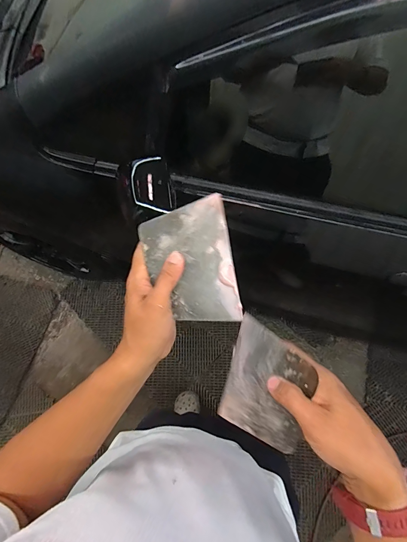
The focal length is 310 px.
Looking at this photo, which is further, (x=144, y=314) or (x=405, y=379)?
(x=405, y=379)

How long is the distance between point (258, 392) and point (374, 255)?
3.949 feet

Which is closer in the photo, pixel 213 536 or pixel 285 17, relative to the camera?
pixel 213 536

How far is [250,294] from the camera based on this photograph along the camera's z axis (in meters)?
1.557

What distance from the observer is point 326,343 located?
1507mm

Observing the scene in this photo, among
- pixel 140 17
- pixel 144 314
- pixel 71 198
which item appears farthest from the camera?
pixel 71 198

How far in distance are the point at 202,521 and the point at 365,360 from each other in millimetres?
1445

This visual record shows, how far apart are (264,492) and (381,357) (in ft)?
4.372

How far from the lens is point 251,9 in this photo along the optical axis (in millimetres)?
452

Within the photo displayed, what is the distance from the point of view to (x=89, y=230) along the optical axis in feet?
4.397

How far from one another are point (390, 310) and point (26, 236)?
1620mm

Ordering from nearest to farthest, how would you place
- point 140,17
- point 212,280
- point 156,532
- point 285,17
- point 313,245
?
point 156,532, point 212,280, point 285,17, point 140,17, point 313,245

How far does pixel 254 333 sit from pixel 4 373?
1.566 meters

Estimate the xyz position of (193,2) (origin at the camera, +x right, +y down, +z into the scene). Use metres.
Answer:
(-0.015, -0.397, 0.476)

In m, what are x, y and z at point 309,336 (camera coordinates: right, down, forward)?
(0.516, 0.322, 1.509)

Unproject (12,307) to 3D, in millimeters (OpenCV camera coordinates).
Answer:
(-980, 191, 1576)

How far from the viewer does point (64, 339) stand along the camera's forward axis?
1521mm

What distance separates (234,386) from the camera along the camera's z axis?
0.378 meters

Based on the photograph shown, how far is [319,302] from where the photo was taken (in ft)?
4.786

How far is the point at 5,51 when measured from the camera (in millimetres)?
801

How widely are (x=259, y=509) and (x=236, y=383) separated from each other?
0.133 meters

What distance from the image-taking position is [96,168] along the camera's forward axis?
0.755m

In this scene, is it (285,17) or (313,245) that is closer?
(285,17)
